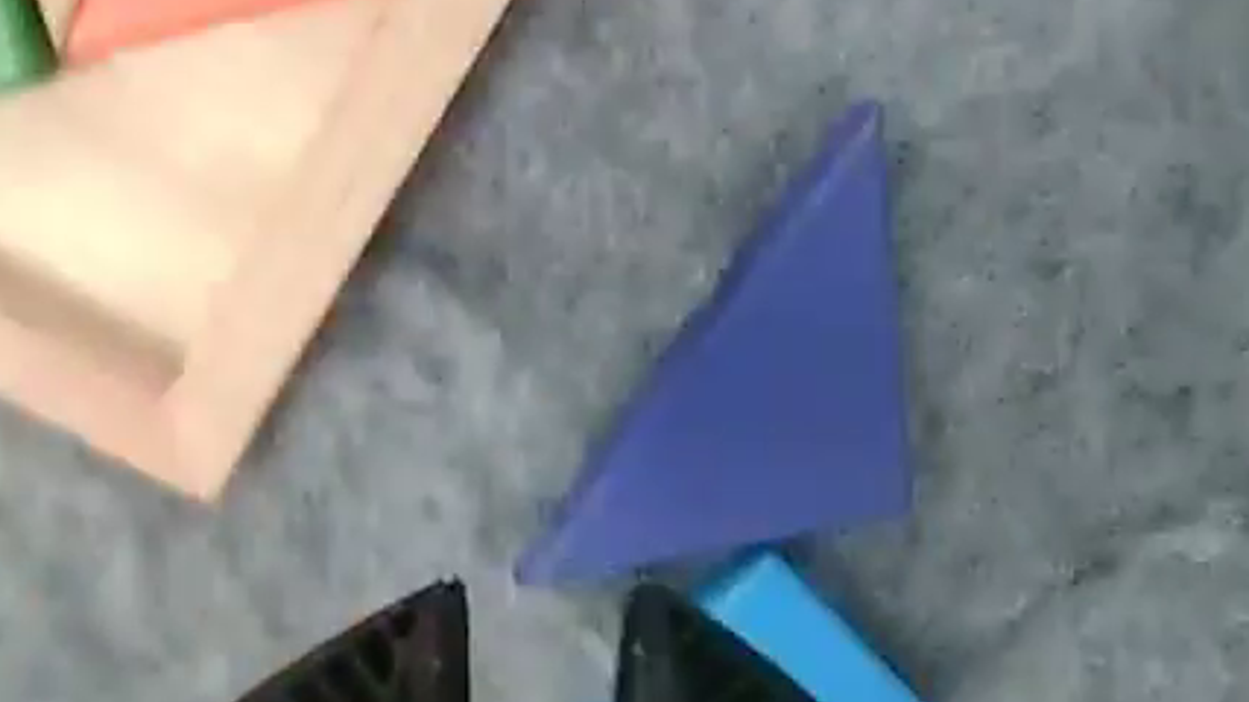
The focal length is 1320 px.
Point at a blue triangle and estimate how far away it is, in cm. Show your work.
Location: (753, 381)
Opposite edges: (682, 328), (909, 499)
Size in the image = sqrt((909 - 682)**2 + (499 - 328)**2) = 284 px
True size ~ 3.2 cm
Depth = focal length * true size / size in the image = 1320 * 3.2 / 284 = 14.9 cm
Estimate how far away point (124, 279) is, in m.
0.15
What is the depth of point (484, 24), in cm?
13.1
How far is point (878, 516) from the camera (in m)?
0.15
